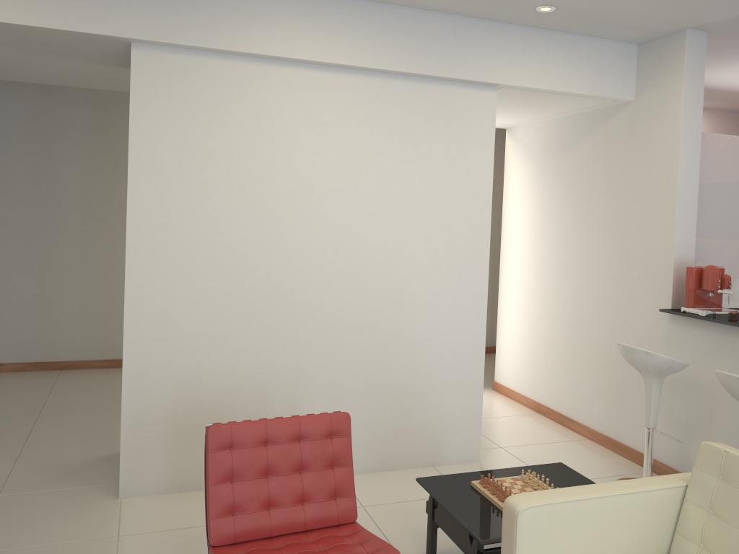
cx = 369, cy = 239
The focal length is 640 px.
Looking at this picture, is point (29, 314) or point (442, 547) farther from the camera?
point (29, 314)

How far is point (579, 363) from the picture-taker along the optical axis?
216 inches

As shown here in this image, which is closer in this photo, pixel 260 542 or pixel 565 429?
pixel 260 542

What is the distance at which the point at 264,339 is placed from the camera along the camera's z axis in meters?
4.15

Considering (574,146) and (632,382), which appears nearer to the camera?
(632,382)

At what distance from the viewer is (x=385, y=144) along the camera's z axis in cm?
437

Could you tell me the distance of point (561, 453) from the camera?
4975mm

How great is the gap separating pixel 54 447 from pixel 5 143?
11.5 feet

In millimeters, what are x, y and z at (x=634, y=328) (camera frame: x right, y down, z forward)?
(2027, 683, 4884)

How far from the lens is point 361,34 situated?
4187 millimetres

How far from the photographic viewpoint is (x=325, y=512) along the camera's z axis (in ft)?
9.70

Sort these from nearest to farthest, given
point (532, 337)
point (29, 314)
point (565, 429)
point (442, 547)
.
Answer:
point (442, 547) → point (565, 429) → point (532, 337) → point (29, 314)

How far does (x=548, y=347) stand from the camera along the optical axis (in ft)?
19.4

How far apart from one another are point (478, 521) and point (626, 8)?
326cm

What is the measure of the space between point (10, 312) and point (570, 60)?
6.00 meters

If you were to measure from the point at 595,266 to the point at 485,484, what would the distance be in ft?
8.78

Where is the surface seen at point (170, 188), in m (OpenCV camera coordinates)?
(-1.22, -0.31, 3.91)

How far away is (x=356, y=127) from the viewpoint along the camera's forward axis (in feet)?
14.1

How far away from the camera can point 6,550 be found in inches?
128

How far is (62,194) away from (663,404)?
6.07 m

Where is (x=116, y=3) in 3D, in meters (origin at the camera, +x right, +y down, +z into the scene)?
(-1.46, -1.36, 3.68)

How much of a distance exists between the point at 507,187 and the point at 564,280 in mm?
1336

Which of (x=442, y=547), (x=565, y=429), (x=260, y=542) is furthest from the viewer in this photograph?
(x=565, y=429)
